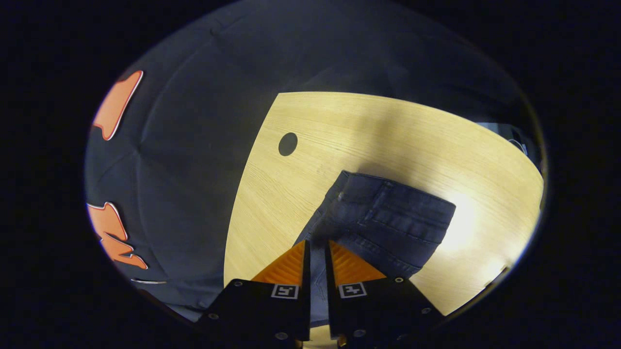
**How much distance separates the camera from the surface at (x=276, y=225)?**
Approximately 0.303 meters.

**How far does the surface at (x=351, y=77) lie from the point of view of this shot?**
Approximately 0.401 meters.

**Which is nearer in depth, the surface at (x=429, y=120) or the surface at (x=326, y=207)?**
The surface at (x=429, y=120).

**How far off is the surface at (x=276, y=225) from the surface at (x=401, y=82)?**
Approximately 0.695 meters.

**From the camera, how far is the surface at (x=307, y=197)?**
Approximately 0.263 meters.

